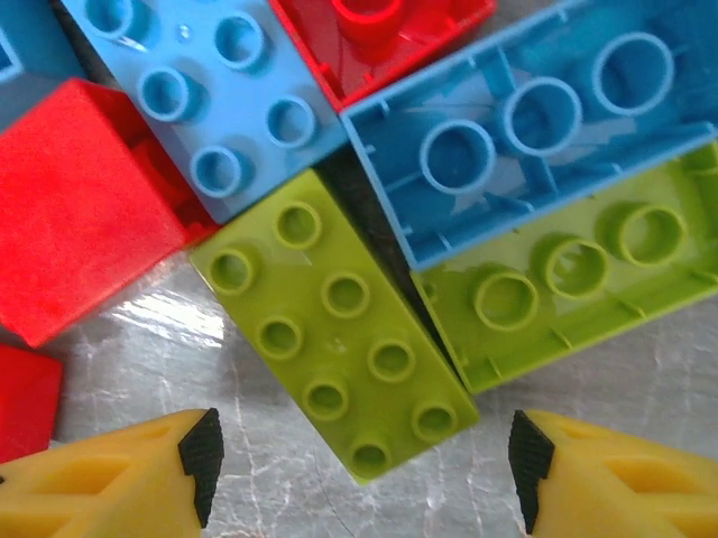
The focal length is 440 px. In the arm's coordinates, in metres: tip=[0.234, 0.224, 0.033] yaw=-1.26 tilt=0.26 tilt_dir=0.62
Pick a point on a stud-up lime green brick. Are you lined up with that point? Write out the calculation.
Stud-up lime green brick: at (333, 325)
Spot straight below the gripper: (365, 430)
Gap right in the image ~ -0.006 m
Gap up in the image ~ 0.024 m
Image right, in the arm's axes = (cos(yaw), sin(yaw)) = (cos(-1.26), sin(-1.26)) = (0.306, -0.952)
Image up, in the arm's axes = (-sin(yaw), cos(yaw)) = (0.952, 0.306)
Move = gap right * image right + gap up * image up = -0.006 * (0.306, -0.952) + 0.024 * (0.952, 0.306) = (0.021, 0.013) m
Goal = tip + move = (0.234, 0.224) + (0.021, 0.013) = (0.255, 0.237) m
Length of the move = sqrt(0.021**2 + 0.013**2) = 0.025 m
Lined up (within 0.02 m)? 0.025 >= 0.02, so no
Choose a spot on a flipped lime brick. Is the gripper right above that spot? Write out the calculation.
Flipped lime brick: at (572, 281)
Spot straight below the gripper: (365, 430)
Gap right in the image ~ 0.045 m
Gap up in the image ~ 0.031 m
Image right, in the arm's axes = (cos(yaw), sin(yaw)) = (cos(-1.26), sin(-1.26)) = (0.306, -0.952)
Image up, in the arm's axes = (-sin(yaw), cos(yaw)) = (0.952, 0.306)
Move = gap right * image right + gap up * image up = 0.045 * (0.306, -0.952) + 0.031 * (0.952, 0.306) = (0.043, -0.033) m
Goal = tip + move = (0.234, 0.224) + (0.043, -0.033) = (0.277, 0.191) m
Length of the move = sqrt(0.043**2 + (-0.033)**2) = 0.054 m
Lined up (within 0.02 m)? 0.054 >= 0.02, so no
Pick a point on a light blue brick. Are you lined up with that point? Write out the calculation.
Light blue brick: at (214, 101)
Spot straight below the gripper: (365, 430)
Gap right in the image ~ -0.028 m
Gap up in the image ~ 0.067 m
Image right, in the arm's axes = (cos(yaw), sin(yaw)) = (cos(-1.26), sin(-1.26)) = (0.306, -0.952)
Image up, in the arm's axes = (-sin(yaw), cos(yaw)) = (0.952, 0.306)
Move = gap right * image right + gap up * image up = -0.028 * (0.306, -0.952) + 0.067 * (0.952, 0.306) = (0.055, 0.047) m
Goal = tip + move = (0.234, 0.224) + (0.055, 0.047) = (0.289, 0.271) m
Length of the move = sqrt(0.055**2 + 0.047**2) = 0.072 m
Lined up (within 0.02 m)? 0.072 >= 0.02, so no
